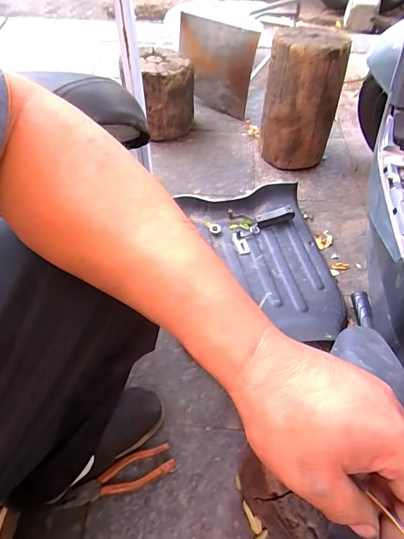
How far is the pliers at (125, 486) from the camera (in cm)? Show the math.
Opposite edges: (56, 504), (169, 449)
Physical span across the line of sight ≈ 20.7 cm
Span in pixels = sqrt((169 - 56)^2 + (504 - 449)^2) = 126 px
Focal length ≈ 350 px
Depth = focal length * physical span / span in pixels = 350 * 20.7 / 126 = 57.5 cm
